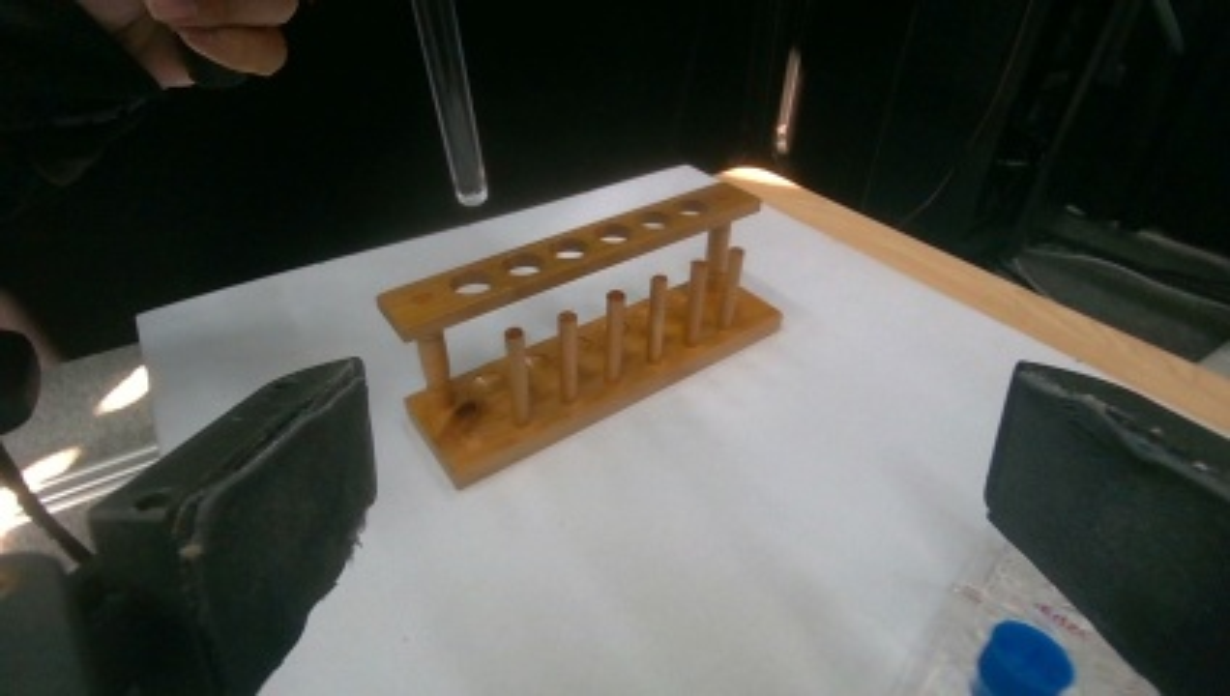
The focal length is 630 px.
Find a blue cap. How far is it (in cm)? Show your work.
Location: (1022, 659)
Edge pixels: (979, 658), (1068, 658)
Apparent size = 1068 − 979 = 89 px
True size ≈ 3.1 cm
Distance from the camera = focal length × true size / apparent size = 630 × 3.1 / 89 = 21.9 cm
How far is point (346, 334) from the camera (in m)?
0.426
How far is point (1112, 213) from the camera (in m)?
1.872
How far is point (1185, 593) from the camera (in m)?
0.061
